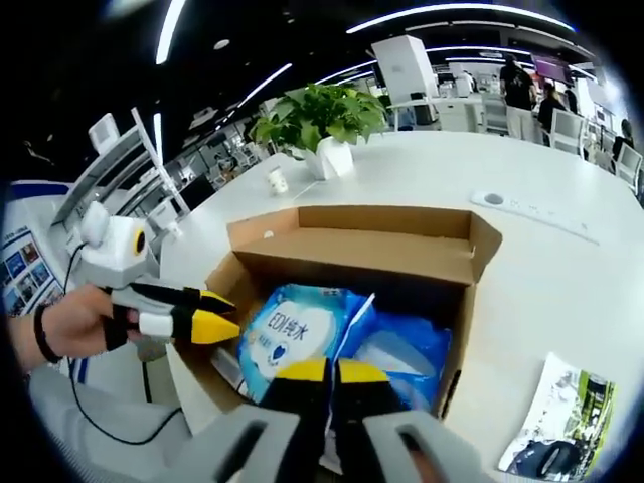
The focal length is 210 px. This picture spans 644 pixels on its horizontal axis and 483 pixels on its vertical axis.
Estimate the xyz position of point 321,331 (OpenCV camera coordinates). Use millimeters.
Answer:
(-7, 49, 137)

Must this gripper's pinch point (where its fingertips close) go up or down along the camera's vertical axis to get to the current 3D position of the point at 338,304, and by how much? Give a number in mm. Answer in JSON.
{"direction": "up", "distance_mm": 23}

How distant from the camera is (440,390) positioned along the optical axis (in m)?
0.103

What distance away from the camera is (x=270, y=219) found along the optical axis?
0.338m

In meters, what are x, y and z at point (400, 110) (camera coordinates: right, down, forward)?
(1.338, -2.853, 3.180)

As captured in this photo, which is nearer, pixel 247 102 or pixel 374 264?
pixel 374 264

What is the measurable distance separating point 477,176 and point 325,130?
1.274ft

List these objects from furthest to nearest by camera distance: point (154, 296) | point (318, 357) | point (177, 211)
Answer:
point (177, 211), point (154, 296), point (318, 357)

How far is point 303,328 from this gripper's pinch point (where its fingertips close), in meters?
0.038

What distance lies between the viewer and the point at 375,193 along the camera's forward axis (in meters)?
0.451

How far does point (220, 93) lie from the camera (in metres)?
3.484

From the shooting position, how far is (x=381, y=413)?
0.058 meters

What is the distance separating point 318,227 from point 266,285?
0.461 ft

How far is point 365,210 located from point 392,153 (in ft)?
1.518

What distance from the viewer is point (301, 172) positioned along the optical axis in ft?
2.644

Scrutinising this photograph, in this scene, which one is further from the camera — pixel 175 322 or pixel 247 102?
pixel 247 102

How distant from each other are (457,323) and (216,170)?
5450mm

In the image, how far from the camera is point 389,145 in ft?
2.395

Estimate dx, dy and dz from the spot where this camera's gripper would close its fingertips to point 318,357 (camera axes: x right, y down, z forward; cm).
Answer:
(-1.9, 0.7, -0.4)

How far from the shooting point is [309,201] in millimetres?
536

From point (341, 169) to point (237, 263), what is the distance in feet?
1.476

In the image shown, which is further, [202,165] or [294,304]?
[202,165]

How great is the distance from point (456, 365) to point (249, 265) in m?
0.269

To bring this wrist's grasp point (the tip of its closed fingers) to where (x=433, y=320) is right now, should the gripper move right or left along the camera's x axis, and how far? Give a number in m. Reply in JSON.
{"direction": "right", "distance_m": 0.071}

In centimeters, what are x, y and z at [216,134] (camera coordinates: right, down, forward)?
(-326.2, -355.2, 464.0)

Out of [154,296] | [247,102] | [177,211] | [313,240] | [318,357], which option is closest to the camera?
[318,357]

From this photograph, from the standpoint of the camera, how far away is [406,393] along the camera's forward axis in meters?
0.114
